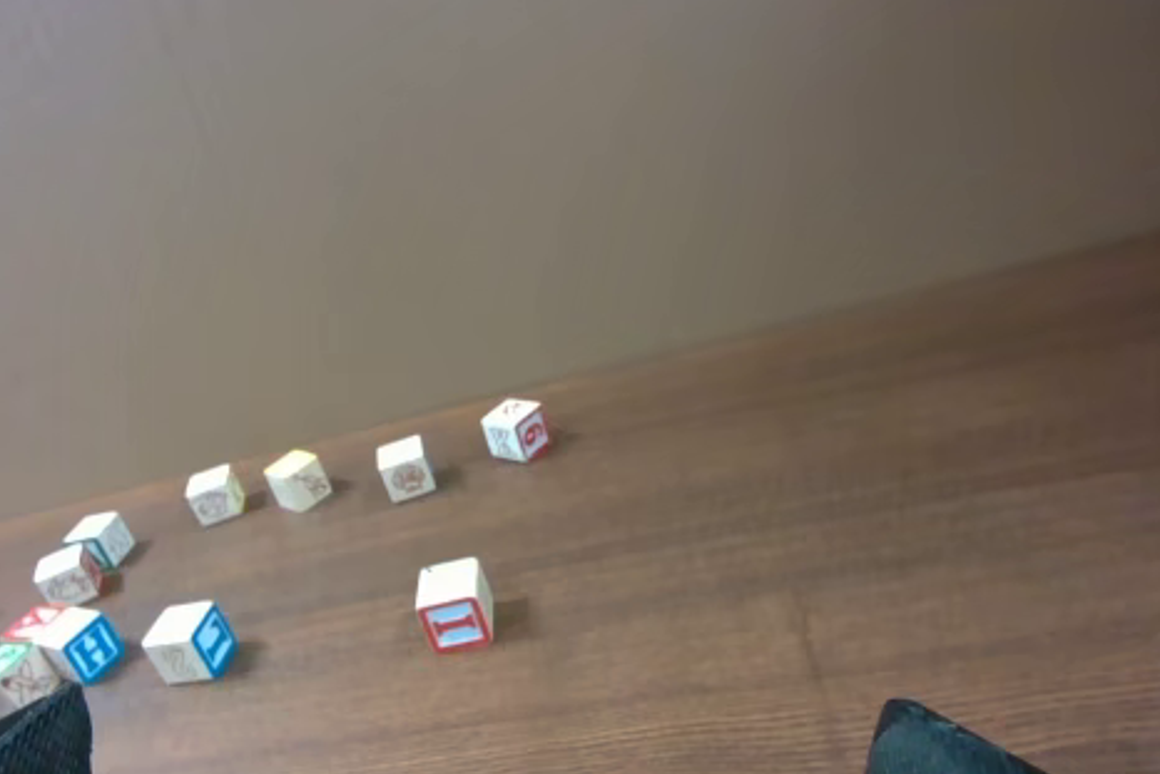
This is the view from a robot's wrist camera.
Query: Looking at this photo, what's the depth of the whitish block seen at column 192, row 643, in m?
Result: It's 0.410 metres away.
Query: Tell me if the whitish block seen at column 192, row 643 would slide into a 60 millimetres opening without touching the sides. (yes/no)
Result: yes
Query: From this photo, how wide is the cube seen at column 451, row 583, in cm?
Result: Roughly 3.4 centimetres.
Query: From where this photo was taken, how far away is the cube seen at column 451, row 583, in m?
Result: It's about 0.383 metres away.
